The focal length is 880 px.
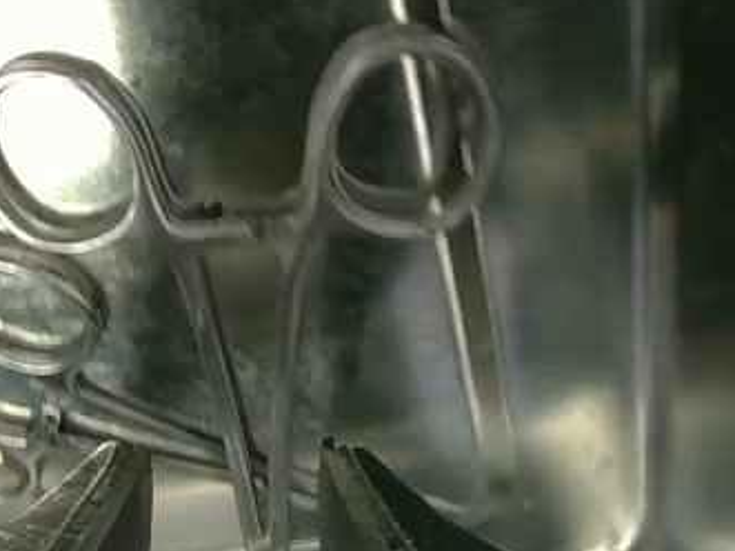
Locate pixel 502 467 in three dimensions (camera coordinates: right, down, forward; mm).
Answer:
(25, 36, 166)

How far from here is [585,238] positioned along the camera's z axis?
13.4cm

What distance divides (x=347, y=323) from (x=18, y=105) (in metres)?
0.060

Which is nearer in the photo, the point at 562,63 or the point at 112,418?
the point at 562,63

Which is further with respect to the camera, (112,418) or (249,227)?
(112,418)

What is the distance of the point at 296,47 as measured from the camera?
11.2cm

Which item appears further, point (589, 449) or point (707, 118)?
point (589, 449)

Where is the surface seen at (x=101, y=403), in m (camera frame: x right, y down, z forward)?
(-0.047, 0.023, 0.150)

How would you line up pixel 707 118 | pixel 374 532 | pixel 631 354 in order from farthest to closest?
pixel 631 354 > pixel 707 118 > pixel 374 532

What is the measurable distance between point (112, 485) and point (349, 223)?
5.0 cm

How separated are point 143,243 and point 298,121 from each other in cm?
3.1

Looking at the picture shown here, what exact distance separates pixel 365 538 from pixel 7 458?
0.091 m

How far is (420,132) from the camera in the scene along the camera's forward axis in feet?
0.397

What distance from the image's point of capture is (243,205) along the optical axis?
12.6 centimetres

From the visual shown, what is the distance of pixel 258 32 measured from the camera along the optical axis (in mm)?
111

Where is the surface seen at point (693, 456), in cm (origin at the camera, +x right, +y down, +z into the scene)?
(5.7, 3.2, 16.0)

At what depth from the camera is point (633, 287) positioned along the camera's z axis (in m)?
0.141

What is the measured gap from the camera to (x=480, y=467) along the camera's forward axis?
166 mm

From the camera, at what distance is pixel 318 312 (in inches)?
5.52

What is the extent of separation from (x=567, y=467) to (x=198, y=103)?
9.8 centimetres

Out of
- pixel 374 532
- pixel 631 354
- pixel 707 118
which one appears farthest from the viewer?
pixel 631 354

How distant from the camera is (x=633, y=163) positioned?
0.415 feet

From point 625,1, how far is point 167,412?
0.096m
